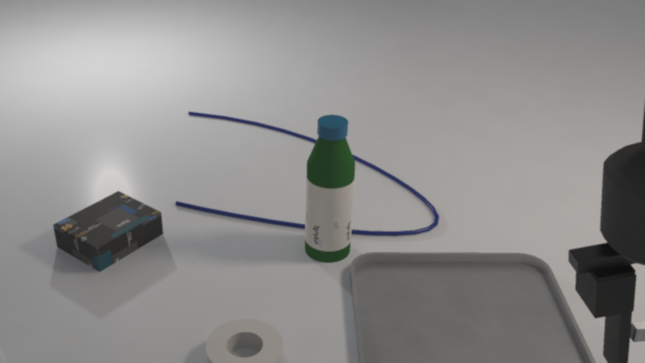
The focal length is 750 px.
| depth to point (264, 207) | 87.8 centimeters |
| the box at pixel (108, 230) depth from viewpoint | 77.5 centimeters |
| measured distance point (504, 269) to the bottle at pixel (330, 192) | 20.3 centimeters |
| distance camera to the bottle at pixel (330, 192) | 74.5 centimeters |
